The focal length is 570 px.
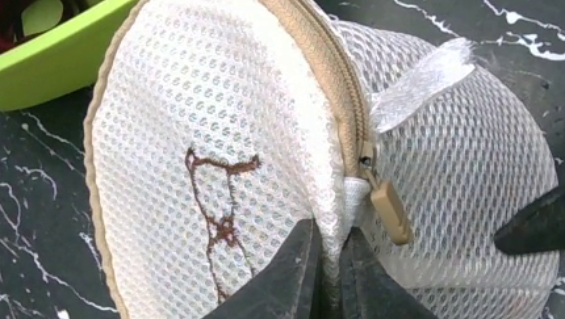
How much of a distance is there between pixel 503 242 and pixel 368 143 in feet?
0.125

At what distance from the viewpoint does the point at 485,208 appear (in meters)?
0.188

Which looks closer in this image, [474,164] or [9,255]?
[474,164]

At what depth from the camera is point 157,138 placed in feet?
0.622

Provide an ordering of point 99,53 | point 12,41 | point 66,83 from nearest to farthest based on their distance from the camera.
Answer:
1. point 99,53
2. point 66,83
3. point 12,41

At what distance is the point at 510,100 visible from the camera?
22.1 cm

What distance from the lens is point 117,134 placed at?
0.679ft

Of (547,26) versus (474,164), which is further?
(547,26)

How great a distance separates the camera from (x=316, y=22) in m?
0.145

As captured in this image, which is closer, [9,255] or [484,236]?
[484,236]

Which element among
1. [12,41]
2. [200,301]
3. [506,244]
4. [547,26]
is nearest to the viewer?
[506,244]

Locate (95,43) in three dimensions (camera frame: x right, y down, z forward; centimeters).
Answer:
(-9.7, -6.1, 30.9)

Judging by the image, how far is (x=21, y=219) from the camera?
0.366 meters

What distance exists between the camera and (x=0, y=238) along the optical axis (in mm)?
368

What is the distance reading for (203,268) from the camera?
0.595 feet

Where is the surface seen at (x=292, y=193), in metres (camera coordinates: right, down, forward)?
(0.003, 0.009, 0.146)

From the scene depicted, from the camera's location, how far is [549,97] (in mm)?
279

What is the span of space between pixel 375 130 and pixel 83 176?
0.880 ft

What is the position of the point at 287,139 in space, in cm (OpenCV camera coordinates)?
(0.2, -0.5, 14.5)

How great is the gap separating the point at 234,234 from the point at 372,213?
0.048 meters

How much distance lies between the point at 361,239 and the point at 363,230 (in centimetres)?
1.1

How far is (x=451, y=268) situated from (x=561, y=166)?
129mm
